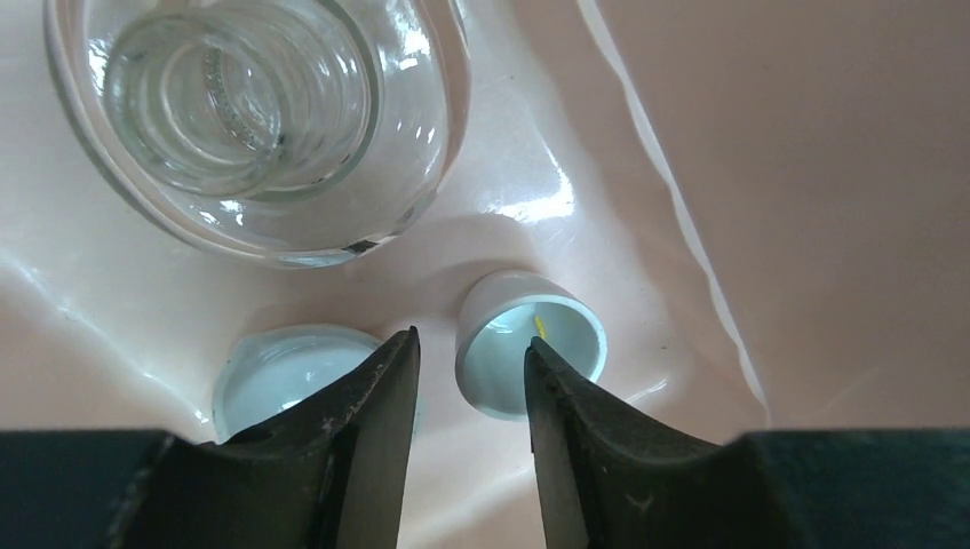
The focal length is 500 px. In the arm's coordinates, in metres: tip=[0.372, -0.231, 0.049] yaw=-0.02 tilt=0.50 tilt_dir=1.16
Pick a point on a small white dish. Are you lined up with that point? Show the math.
Small white dish: pixel (516, 308)
Spot straight below the gripper: (469, 341)
Gap right in the image ≈ 0.018 m
Gap up in the image ≈ 0.004 m
Image right, in the arm's axes = (cos(yaw), sin(yaw)) = (cos(-0.02), sin(-0.02)) = (1.000, -0.020)
Image up, in the arm's axes = (-sin(yaw), cos(yaw)) = (0.020, 1.000)
Move = gap right × image right + gap up × image up = 0.018 × (1.000, -0.020) + 0.004 × (0.020, 1.000) = (0.018, 0.004) m
Goal = tip + move = (0.372, -0.231) + (0.018, 0.004) = (0.390, -0.227) m
Distance to move = √(0.018² + 0.004²) = 0.018 m
Lined up (within 0.02 m)? 0.018 < 0.02, so yes
